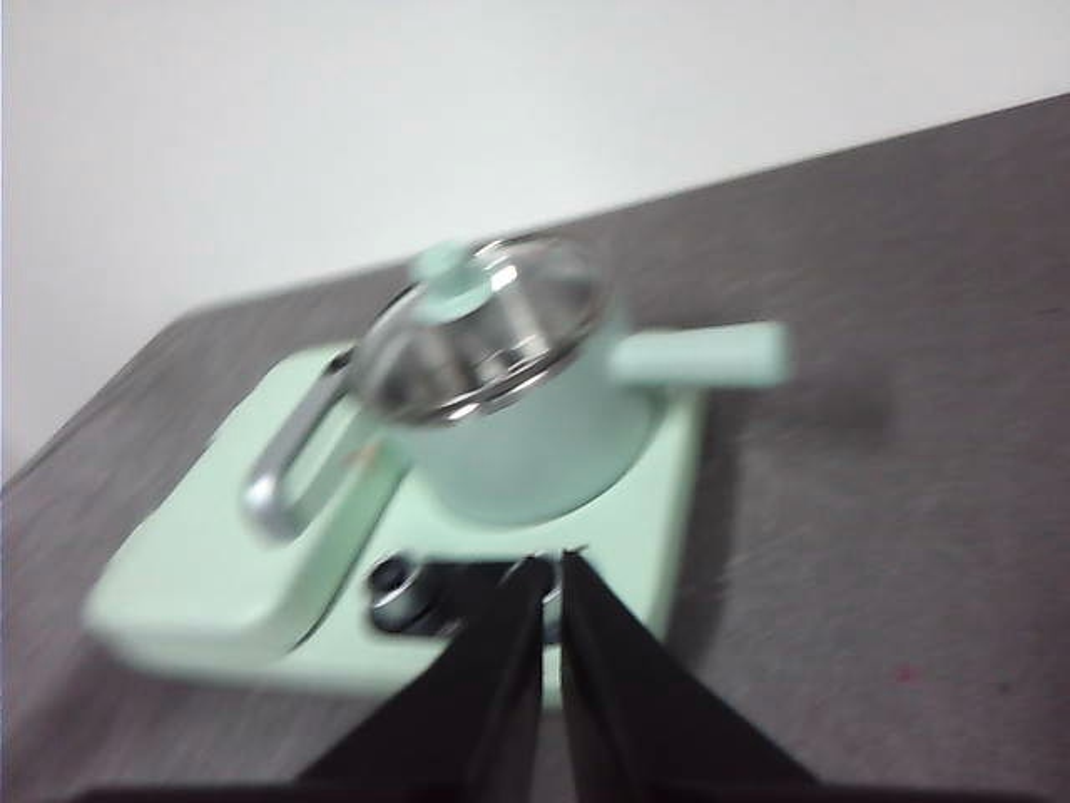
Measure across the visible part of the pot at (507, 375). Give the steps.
Real span ≈ 16.9 cm
Opposite edges: (503, 241), (522, 523)
Span in pixels = sqrt((522 - 503)^2 + (523 - 241)^2) = 283 px
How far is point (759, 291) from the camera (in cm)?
57.5
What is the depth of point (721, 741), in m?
0.071
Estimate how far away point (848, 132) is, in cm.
68.6
